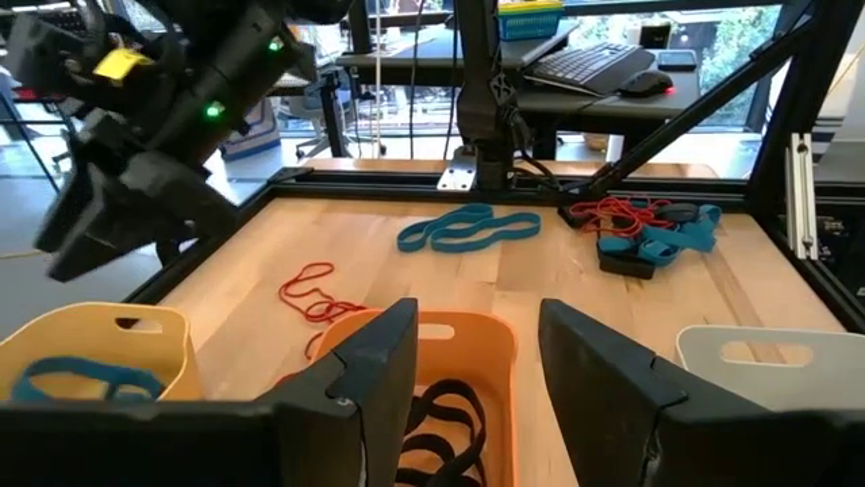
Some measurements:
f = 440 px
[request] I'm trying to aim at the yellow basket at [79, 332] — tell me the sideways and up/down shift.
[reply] 320 millimetres to the left and 140 millimetres down to line up with the yellow basket at [79, 332].
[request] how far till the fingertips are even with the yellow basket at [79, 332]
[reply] Still 229 millimetres.
